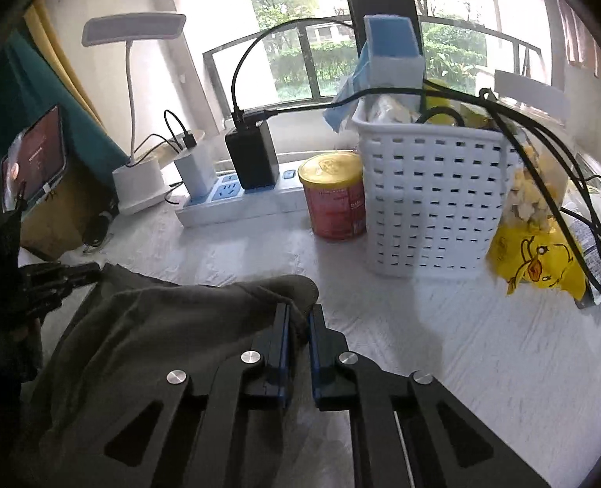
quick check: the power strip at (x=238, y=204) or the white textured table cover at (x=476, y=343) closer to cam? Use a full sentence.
For the power strip at (x=238, y=204) versus the white textured table cover at (x=476, y=343), closer to the camera is the white textured table cover.
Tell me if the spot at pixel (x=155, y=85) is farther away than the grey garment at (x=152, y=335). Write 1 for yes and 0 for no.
1
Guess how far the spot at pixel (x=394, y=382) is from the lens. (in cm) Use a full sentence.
Relative to the camera, the spot at pixel (x=394, y=382) sits at a depth of 6.1 centimetres.
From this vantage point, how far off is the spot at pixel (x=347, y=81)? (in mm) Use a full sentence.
Looking through the camera, the spot at pixel (x=347, y=81) is about 153 millimetres away.
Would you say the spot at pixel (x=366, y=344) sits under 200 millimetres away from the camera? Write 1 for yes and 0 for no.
1
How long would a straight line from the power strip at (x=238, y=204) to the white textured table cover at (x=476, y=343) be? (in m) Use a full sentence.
Taking depth into account, the power strip at (x=238, y=204) and the white textured table cover at (x=476, y=343) are 0.237 metres apart.
